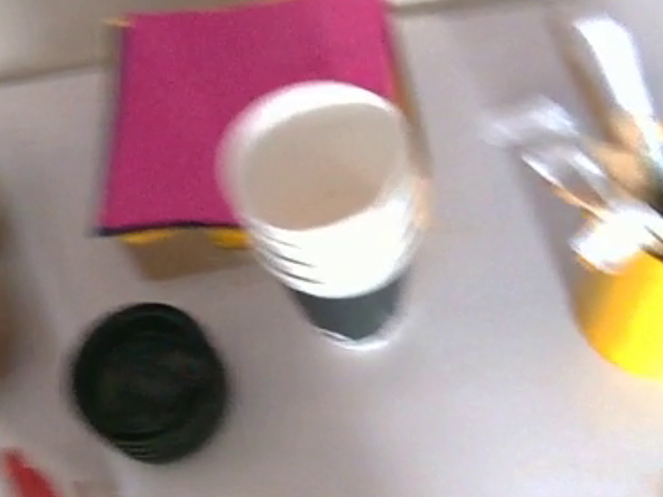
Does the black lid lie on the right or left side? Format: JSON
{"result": "left"}
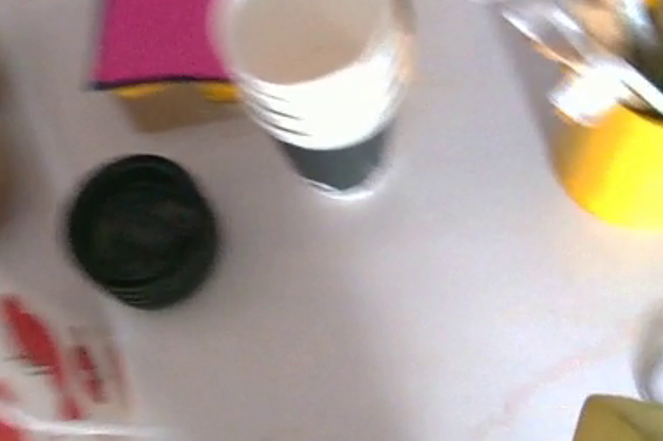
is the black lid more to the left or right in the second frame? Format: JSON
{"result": "left"}
